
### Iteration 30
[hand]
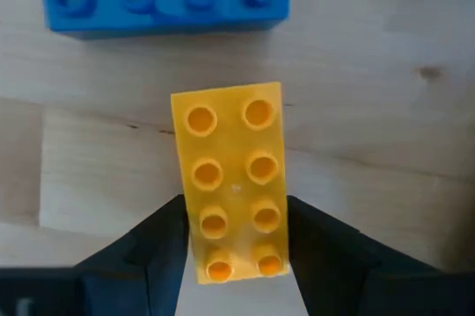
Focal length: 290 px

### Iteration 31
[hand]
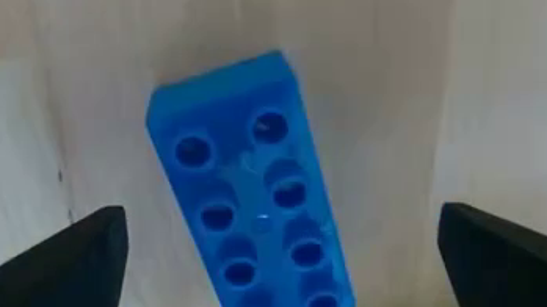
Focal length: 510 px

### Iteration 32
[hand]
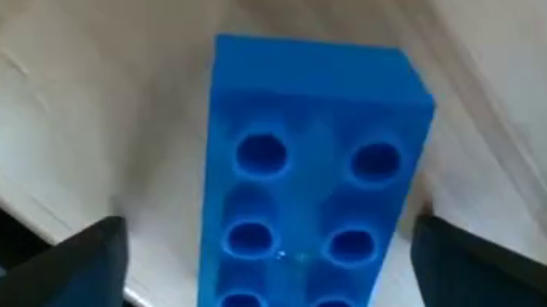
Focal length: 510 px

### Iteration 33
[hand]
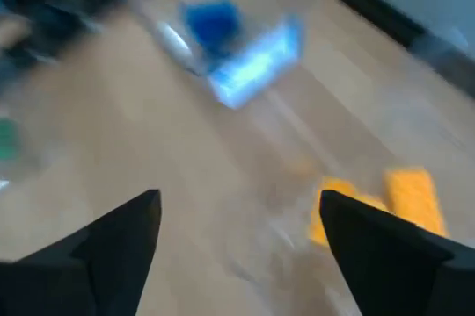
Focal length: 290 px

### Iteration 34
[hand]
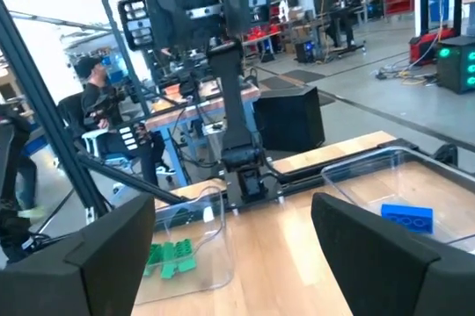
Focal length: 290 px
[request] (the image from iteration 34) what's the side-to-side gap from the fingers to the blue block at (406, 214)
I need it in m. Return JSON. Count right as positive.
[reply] {"right_m": 0.276}
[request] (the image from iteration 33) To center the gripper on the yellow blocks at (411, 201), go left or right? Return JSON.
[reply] {"result": "right"}
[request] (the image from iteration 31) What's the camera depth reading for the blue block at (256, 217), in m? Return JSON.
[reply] {"result_m": 0.108}
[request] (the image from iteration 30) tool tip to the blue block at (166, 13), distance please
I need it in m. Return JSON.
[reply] {"result_m": 0.070}
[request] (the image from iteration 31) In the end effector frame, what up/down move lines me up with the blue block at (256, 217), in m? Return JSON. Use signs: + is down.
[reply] {"down_m": -0.003}
